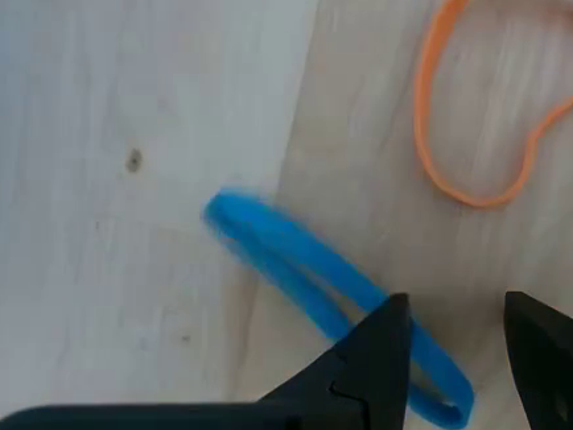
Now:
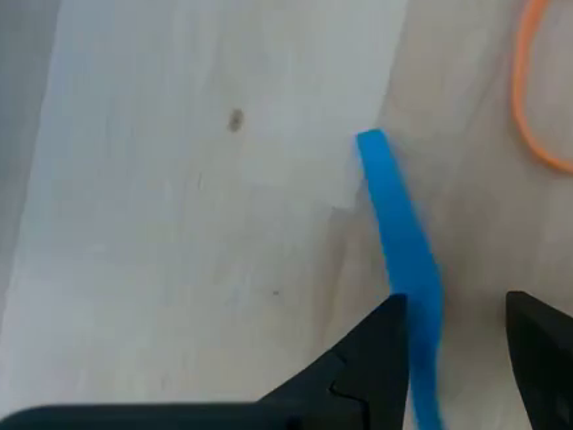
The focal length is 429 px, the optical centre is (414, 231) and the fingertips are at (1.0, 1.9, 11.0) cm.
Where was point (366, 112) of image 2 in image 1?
[270, 158]
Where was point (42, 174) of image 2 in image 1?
out of view
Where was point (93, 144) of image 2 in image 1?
out of view
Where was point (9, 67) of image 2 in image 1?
out of view
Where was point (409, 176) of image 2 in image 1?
[317, 216]
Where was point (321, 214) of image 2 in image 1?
[229, 260]
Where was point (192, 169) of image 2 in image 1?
[85, 214]
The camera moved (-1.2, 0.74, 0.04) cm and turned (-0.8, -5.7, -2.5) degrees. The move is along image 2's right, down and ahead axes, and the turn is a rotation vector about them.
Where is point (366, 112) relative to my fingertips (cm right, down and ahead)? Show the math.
Same point in image 1: (270, 158)
Lens distortion: small
With the camera's turn undone = (270, 158) rotated by (0.8, 5.7, 2.5) degrees = (319, 149)
Parallax in x = 319 - 366 = -47 px
Pixels from centre = 319 - 414 = -95 px
Depth = (focal length · move right - pixels from centre · move ahead) / parallax = (429 · (-1.2) - (-95) · 0.04) / (-47) = (-514.8 - (-3.8)) / (-47) = -511 / (-47) = 10.9 cm
Right of the camera = (x - centre x) · depth / focal length = (366 - 414) · 10.9 / 429 = -1.2 cm
Down from the camera = (y - centre y) · depth / focal length = (112 - 231) · 10.9 / 429 = -3.0 cm
Offset = (right, down, depth) - fingertips = (-1.2, -3.0, 10.9) - (1.0, 1.9, 11.0) = (-2.2, -4.9, -0.1) cm
Would closing now pinch that exact spot? no
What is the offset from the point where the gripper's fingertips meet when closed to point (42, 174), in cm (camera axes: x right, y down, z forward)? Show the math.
Same point in image 1: out of view, so can't triangulate
Depth by eye ≈ 11.9 cm
Right of the camera ≈ -10.5 cm
Down from the camera ≈ -1.6 cm
Offset = (right, down, depth) - fingertips = (-10.5, -1.6, 11.9) - (1.0, 1.9, 11.0) = (-11.5, -3.5, 0.9) cm
Would closing now pinch that exact spot? no
